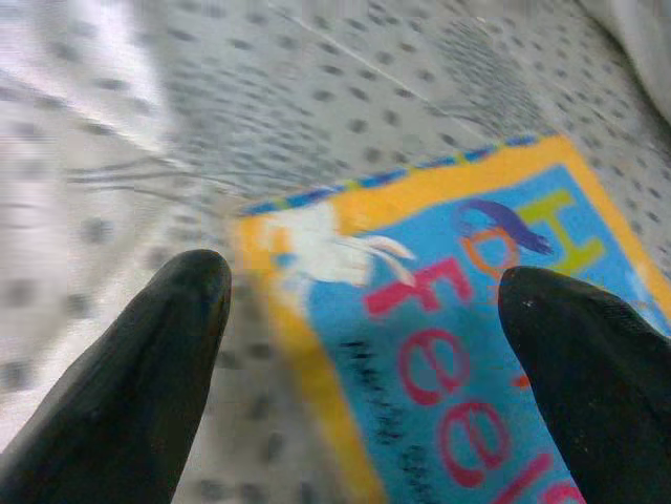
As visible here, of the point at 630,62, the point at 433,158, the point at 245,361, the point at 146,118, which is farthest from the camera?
the point at 630,62

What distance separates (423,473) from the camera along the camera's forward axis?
11.7 centimetres

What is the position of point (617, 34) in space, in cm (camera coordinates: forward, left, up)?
(29.8, -19.5, 15.2)

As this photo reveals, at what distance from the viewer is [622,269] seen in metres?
0.18

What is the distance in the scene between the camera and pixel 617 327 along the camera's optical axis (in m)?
0.07

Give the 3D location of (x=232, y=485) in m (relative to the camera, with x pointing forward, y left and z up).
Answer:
(0.105, 0.027, -0.059)

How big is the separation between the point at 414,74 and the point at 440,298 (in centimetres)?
11.3

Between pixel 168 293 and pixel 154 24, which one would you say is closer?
pixel 168 293

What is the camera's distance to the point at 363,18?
20.2 cm

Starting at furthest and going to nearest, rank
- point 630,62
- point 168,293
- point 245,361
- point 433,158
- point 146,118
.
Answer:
point 630,62 > point 433,158 > point 146,118 > point 245,361 > point 168,293

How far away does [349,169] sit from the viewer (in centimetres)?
15.8

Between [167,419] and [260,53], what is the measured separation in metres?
0.15

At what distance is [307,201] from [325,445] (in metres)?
0.08

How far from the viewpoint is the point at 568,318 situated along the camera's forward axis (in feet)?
0.25

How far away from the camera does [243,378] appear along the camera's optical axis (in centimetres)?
11.5

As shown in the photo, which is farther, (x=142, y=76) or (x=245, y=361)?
(x=142, y=76)

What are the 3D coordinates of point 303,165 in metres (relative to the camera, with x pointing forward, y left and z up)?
(0.153, 0.013, 0.031)

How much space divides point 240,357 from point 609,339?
87mm

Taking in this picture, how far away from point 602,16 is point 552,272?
1.006 feet

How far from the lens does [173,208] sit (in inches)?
5.13

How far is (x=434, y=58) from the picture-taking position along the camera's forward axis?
208 millimetres

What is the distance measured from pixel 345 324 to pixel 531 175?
0.12 meters

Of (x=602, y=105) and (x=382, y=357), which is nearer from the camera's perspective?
(x=382, y=357)
